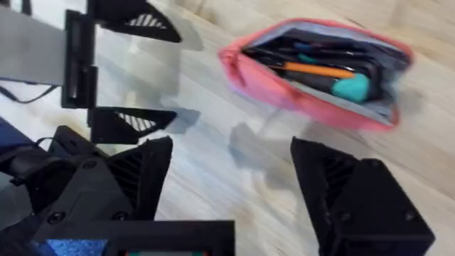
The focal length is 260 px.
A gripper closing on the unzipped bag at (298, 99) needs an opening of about 10.6 centimeters.
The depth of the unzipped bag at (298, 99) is 30.2 centimeters.
